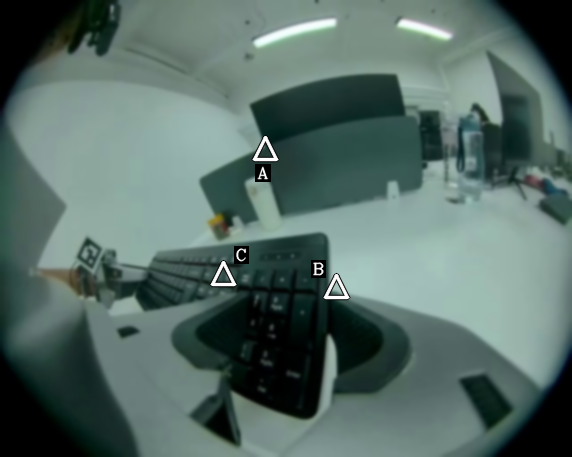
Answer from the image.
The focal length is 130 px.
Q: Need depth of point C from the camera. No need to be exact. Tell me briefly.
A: Roughly 5 inches.
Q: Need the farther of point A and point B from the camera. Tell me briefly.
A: Probably point A.
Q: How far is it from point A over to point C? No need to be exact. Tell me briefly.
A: About 15 inches, straight-line.
